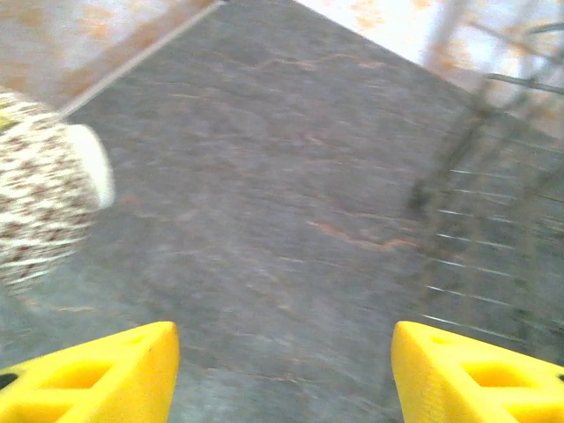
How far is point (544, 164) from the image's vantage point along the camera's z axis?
0.450m

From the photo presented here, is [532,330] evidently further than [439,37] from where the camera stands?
No

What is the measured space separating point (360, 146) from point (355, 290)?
192 mm

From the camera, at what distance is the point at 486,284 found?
37.8 centimetres

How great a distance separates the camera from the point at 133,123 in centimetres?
47.0

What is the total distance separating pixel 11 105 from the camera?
6.34 inches

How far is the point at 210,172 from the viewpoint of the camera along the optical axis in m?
0.438

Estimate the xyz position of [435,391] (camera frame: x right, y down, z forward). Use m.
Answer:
(0.030, 0.037, 0.069)

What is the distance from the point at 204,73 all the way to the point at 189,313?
0.347 m

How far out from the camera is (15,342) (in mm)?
347

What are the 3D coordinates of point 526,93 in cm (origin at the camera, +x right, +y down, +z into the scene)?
(32.3, -15.4, 45.7)

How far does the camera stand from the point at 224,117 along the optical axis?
476mm

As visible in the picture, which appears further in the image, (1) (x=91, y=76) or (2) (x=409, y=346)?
(1) (x=91, y=76)

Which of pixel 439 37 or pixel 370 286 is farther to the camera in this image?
pixel 439 37

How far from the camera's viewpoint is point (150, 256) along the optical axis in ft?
1.273

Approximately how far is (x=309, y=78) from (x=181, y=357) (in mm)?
405

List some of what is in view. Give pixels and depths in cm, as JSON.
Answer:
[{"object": "brown-patterned bowl", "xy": [44, 203], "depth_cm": 15.9}, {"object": "blurred rack", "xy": [493, 221], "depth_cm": 41.2}]

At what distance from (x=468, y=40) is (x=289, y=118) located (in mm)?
260
